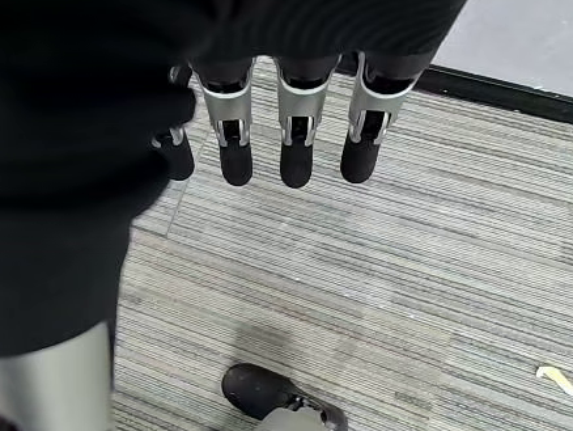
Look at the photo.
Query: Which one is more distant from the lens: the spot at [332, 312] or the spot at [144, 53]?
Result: spot at [332, 312]
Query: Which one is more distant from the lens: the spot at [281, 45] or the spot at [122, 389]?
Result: spot at [122, 389]
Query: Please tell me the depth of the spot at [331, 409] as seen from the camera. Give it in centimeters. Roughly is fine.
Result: 56
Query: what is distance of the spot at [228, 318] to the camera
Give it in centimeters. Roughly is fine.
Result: 63
